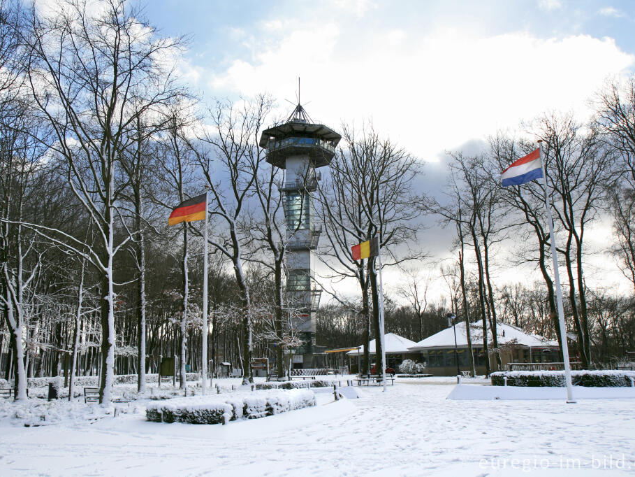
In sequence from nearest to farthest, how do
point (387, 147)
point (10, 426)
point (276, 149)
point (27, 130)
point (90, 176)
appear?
point (10, 426) → point (27, 130) → point (90, 176) → point (387, 147) → point (276, 149)

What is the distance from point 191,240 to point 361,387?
40.1 ft

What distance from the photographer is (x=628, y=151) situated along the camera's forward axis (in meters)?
23.2

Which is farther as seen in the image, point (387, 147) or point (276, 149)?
point (276, 149)

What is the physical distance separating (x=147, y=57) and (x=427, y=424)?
51.0ft

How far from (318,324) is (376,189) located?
5010 centimetres

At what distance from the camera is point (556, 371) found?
1765 cm

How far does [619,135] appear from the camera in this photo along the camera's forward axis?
2213cm

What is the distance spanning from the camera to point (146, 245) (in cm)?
2504

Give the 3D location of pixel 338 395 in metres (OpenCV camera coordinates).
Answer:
(0.72, 5.46, 15.77)

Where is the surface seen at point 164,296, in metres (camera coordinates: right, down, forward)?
(-11.67, 4.39, 34.21)

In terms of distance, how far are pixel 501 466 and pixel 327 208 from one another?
24.0 metres

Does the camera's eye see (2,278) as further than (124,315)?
No

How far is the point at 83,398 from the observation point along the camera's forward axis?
20786mm

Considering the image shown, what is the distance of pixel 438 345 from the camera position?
38.4 m

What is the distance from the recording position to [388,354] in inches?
1755

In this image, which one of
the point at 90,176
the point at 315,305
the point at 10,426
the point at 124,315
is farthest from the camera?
the point at 315,305

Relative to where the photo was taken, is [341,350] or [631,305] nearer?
[631,305]

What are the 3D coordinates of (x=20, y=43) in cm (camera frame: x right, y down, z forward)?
(-1037, -679, 1554)

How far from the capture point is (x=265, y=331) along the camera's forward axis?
32788mm

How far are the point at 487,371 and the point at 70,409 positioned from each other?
25.2 meters

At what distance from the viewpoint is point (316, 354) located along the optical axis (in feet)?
203

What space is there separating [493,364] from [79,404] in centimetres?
3406
